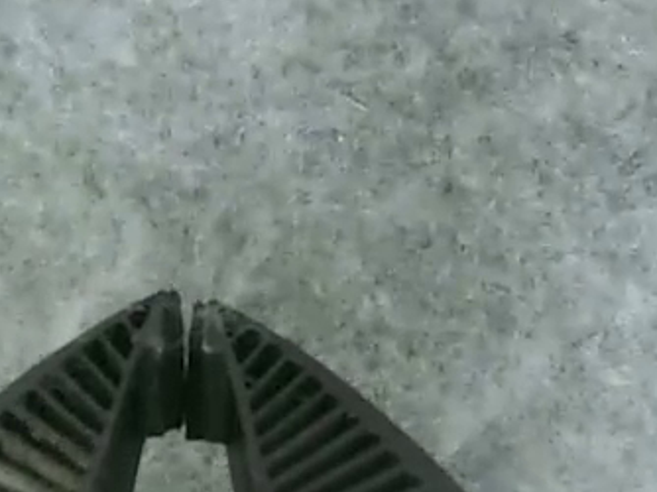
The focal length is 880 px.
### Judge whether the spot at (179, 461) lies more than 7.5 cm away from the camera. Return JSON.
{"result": true}

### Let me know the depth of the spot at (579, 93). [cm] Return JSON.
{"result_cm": 16.5}

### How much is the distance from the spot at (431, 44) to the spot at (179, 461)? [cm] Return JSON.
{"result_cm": 8.3}

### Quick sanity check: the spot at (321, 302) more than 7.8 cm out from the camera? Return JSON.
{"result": true}

